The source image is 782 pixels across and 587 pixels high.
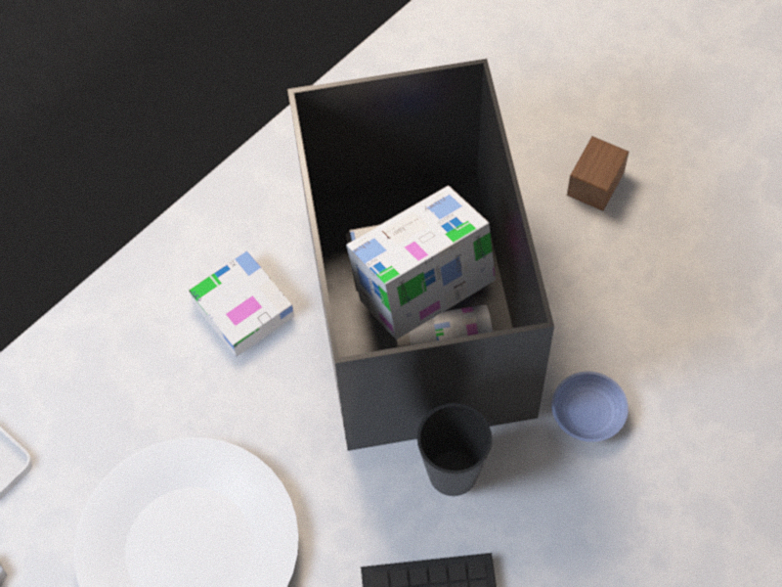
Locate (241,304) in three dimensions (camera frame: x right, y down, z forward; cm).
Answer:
(-15.8, 1.2, 151.5)

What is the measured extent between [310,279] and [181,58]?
394 mm

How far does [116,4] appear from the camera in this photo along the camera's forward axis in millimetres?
1614

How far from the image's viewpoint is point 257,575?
55.25 inches

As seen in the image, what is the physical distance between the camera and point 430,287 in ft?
4.439

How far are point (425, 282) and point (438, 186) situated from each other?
28.5 centimetres

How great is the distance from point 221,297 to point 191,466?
0.184 m

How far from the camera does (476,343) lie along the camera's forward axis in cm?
128.9

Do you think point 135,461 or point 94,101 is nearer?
point 135,461

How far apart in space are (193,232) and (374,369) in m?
0.382

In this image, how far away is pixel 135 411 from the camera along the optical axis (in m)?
1.495

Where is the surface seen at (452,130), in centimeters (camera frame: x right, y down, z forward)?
(6.5, -17.2, 151.6)

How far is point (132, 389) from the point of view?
4.942 ft

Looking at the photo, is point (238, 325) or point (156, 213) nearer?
point (238, 325)

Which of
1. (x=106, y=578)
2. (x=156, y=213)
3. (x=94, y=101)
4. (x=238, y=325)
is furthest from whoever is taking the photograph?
(x=156, y=213)

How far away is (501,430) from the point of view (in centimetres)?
147.5

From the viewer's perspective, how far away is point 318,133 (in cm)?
147.7
